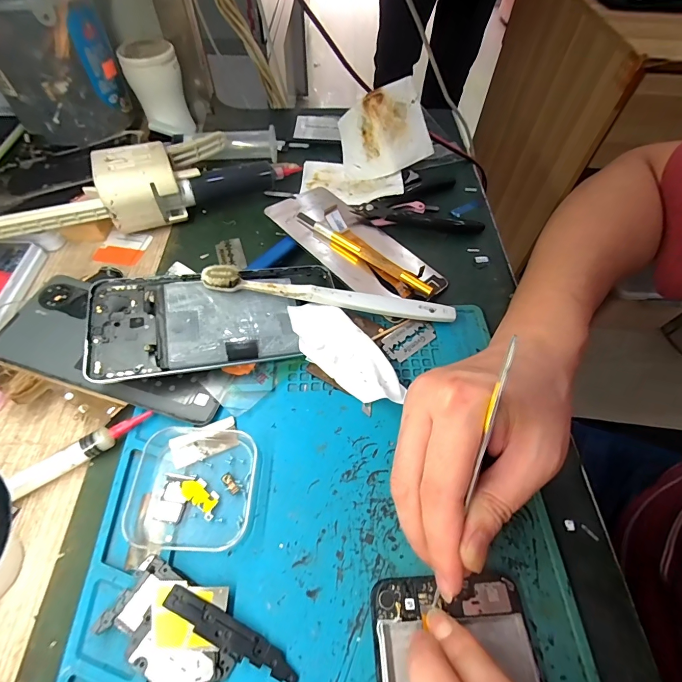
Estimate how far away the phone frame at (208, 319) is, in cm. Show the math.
Edges: (88, 303), (334, 285)
Physical size ≈ 17.2 cm
Size in pixels = √((334 − 88)² + (303 − 285)²) = 247 px
Focal length ≈ 360 px
Distance = focal length × physical size / size in pixels = 360 × 17.2 / 247 = 25.1 cm
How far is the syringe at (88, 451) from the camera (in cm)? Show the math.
Edges: (9, 491), (152, 412)
Physical size ≈ 9.6 cm
Size in pixels = √((152 − 9)² + (491 − 412)²) = 163 px
Distance = focal length × physical size / size in pixels = 360 × 9.6 / 163 = 21.2 cm
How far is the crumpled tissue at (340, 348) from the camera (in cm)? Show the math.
Edges: (300, 305), (399, 404)
Physical size ≈ 9.8 cm
Size in pixels = √((399 − 300)² + (404 − 305)²) = 140 px
Distance = focal length × physical size / size in pixels = 360 × 9.8 / 140 = 25.2 cm
